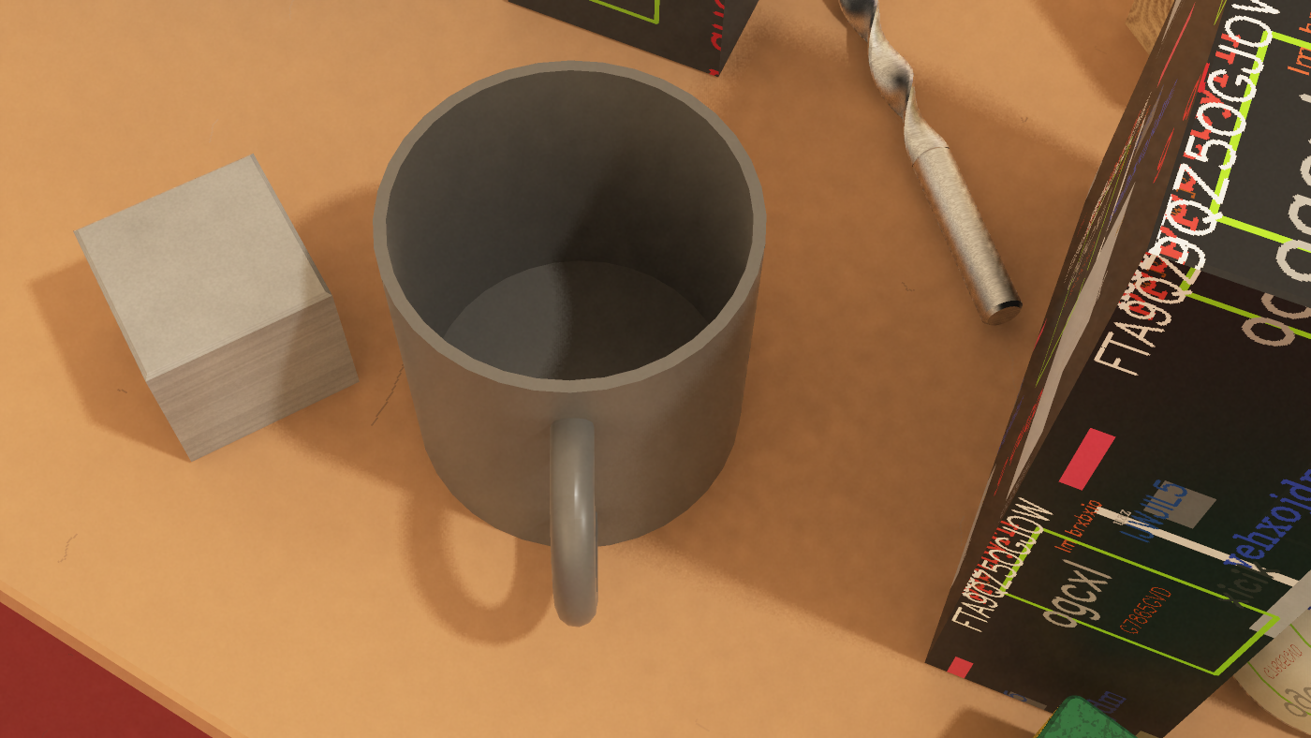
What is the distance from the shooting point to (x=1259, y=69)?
10.12 inches

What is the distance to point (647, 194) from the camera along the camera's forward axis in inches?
17.04

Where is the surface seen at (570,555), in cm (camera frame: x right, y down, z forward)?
(-1.9, 4.1, 35.7)

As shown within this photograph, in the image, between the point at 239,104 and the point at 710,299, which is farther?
the point at 239,104

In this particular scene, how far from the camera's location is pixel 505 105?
0.399 meters

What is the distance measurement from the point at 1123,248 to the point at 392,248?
175 millimetres

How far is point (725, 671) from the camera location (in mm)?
419

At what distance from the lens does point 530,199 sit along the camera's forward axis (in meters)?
0.439

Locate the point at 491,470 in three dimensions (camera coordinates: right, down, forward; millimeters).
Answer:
(-41, 25, 401)

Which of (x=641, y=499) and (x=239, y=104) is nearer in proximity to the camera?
(x=641, y=499)

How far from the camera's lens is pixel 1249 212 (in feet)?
0.802

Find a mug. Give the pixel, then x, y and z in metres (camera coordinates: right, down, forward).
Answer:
(573, 283), at (-0.024, -0.025, 0.467)

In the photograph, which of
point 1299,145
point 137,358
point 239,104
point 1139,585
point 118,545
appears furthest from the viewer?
point 239,104

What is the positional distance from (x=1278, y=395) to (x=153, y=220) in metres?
0.284

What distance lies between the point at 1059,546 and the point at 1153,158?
0.085m

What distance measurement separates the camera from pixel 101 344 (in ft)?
1.509

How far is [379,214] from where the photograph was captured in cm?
37.3

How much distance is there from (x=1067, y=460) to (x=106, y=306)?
0.944 ft
